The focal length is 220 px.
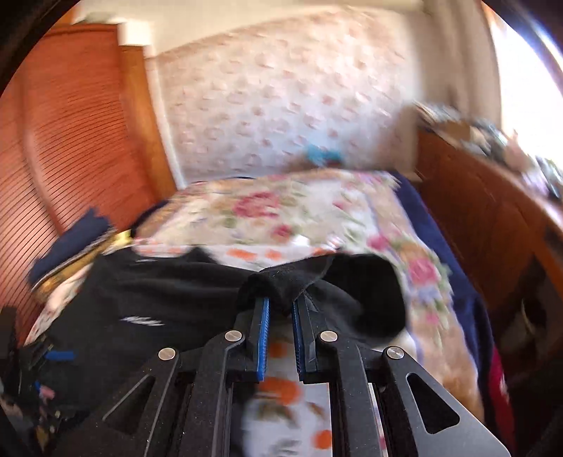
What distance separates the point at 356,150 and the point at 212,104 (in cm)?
137.2

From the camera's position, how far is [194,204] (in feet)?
3.802

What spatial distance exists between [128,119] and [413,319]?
1.645m

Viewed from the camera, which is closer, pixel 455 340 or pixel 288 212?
pixel 455 340

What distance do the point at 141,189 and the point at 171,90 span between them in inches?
50.24

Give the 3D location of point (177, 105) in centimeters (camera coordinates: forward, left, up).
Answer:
(171.6, 101.4, 134.5)

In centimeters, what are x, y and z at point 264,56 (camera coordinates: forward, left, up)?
(138.0, 13.3, 157.3)

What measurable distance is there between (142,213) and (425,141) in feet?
7.004

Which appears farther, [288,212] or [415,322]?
[288,212]

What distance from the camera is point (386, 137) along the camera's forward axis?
1590 mm

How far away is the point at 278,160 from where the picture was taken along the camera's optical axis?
1949 millimetres

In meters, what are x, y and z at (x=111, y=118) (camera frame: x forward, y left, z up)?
(0.828, 0.956, 0.694)

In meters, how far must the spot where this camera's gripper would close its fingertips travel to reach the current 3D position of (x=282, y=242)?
0.657

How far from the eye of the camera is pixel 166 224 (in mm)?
956

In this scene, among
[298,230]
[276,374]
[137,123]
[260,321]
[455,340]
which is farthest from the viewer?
[137,123]

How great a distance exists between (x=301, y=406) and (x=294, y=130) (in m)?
1.961

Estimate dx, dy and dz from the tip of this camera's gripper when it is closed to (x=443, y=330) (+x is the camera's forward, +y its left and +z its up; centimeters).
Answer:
(26.3, -39.5, -18.1)

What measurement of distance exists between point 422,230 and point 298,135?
1437mm

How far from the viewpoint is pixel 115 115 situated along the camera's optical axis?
0.850 m

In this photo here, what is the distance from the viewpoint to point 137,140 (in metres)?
1.069

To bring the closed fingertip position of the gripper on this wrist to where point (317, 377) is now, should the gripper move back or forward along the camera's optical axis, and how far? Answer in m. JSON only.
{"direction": "back", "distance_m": 0.065}

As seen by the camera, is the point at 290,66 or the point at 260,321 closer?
the point at 260,321

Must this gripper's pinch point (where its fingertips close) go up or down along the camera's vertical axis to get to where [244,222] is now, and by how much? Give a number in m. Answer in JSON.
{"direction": "up", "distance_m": 0.115}

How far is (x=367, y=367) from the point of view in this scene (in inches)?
2.44

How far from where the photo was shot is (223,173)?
2116 mm

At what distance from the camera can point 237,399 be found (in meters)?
0.151

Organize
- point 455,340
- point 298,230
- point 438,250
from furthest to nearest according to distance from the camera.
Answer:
point 298,230
point 438,250
point 455,340
